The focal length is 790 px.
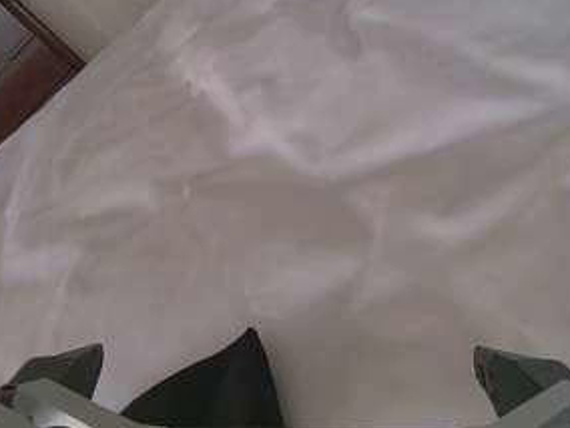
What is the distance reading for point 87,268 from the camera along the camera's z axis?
58.7 centimetres

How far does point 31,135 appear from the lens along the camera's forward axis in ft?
4.021

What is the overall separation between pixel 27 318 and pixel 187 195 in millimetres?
173

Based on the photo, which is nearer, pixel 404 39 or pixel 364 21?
pixel 404 39

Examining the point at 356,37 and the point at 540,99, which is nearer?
the point at 540,99

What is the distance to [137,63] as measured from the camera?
102.4 cm

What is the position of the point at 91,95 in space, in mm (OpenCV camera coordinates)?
(-271, -166, 1086)

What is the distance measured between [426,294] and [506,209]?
1.80 inches

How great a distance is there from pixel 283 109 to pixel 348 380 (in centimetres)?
25.6

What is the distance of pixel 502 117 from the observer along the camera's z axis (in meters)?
0.357

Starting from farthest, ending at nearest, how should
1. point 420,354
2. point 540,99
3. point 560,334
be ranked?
point 540,99 > point 420,354 > point 560,334

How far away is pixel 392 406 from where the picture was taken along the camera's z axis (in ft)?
0.940

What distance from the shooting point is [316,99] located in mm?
501

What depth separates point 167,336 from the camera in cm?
43.2

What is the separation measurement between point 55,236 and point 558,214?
1.735 feet

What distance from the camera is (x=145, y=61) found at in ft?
3.280

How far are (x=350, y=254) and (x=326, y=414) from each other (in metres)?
0.088

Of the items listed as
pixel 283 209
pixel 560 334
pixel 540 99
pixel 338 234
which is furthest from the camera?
pixel 283 209

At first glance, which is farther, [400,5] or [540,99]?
[400,5]

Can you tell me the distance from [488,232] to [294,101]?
23.9cm

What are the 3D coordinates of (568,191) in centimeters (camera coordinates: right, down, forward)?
(10.4, -0.8, 29.1)

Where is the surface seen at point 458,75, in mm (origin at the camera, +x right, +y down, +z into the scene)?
(89, -71, 404)

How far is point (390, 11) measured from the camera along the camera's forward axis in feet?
1.659
